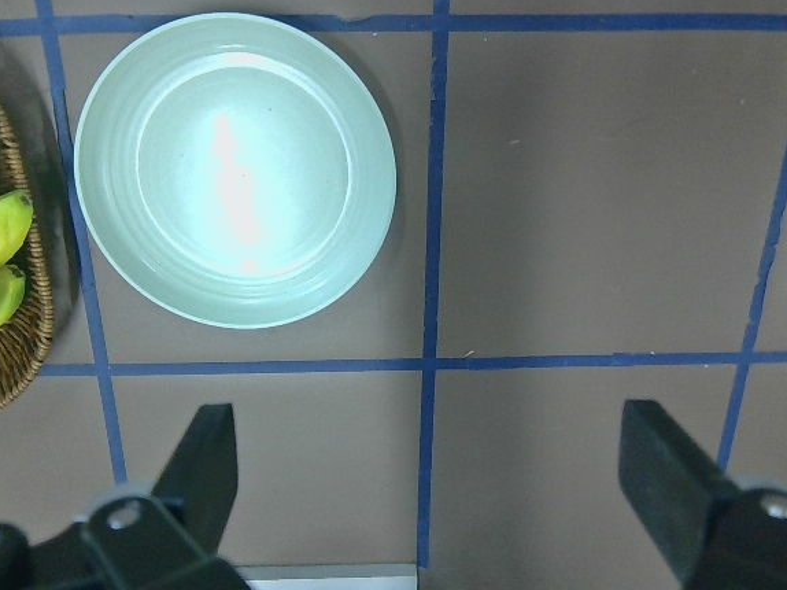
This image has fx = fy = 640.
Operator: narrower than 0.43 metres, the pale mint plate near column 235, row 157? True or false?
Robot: True.
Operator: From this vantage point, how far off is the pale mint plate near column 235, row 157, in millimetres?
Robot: Depth: 411 millimetres.
